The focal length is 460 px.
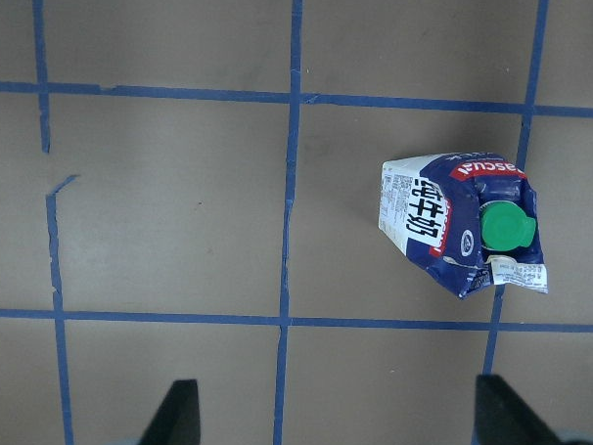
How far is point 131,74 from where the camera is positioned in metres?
0.441

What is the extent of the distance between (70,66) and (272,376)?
38.4 centimetres

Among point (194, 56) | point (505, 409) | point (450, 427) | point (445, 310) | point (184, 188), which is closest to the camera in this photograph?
point (505, 409)

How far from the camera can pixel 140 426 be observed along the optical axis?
531mm

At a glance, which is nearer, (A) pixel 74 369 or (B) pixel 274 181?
(B) pixel 274 181

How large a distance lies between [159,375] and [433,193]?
366mm

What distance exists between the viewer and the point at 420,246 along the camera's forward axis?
35.7cm

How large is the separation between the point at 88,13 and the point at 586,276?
582mm

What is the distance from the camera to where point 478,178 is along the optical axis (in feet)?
0.987

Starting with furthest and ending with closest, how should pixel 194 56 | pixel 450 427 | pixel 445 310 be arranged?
1. pixel 450 427
2. pixel 445 310
3. pixel 194 56

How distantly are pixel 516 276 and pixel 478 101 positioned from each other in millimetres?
233

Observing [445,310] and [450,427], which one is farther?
[450,427]

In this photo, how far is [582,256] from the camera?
0.495 meters

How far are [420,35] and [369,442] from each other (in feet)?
1.500

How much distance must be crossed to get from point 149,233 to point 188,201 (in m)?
0.054

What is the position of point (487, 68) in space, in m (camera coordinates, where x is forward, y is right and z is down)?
(0.447, 0.189, -0.152)

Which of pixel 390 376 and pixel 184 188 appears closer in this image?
pixel 184 188

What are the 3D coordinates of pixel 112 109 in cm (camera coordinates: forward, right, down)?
(44.8, -18.1, -11.1)

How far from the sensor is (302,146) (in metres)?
0.460

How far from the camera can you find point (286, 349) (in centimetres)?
51.2

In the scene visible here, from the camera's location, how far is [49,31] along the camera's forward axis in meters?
0.430

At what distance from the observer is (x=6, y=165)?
0.458 metres

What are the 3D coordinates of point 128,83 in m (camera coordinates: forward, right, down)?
(0.443, -0.163, -0.135)
